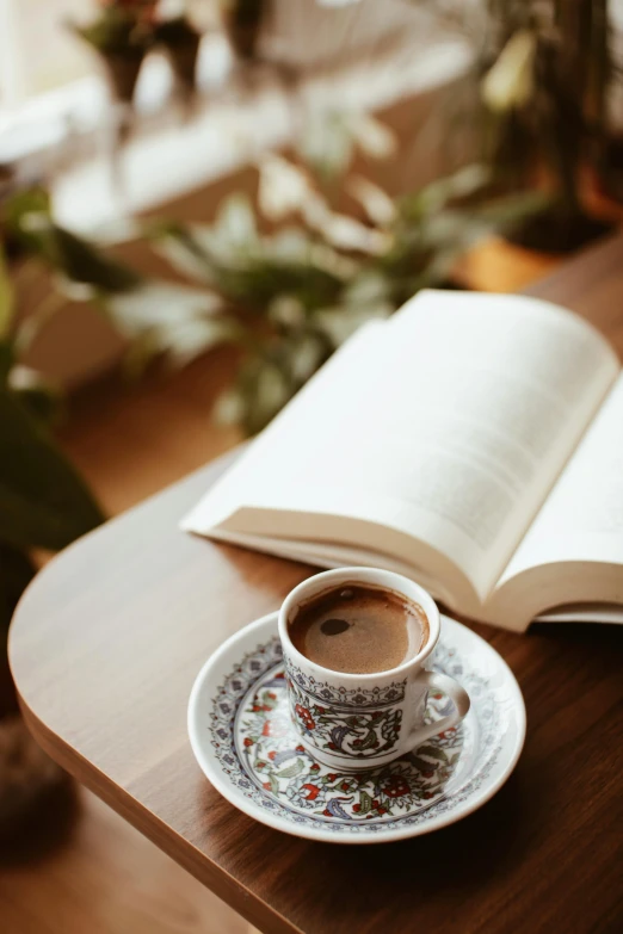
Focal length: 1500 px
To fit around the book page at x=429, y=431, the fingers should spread 12.0 cm.
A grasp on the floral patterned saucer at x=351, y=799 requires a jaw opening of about 11.3 cm.
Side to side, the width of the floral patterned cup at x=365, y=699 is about 5.5 cm.
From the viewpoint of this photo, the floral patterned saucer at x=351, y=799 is 50.9 cm away.
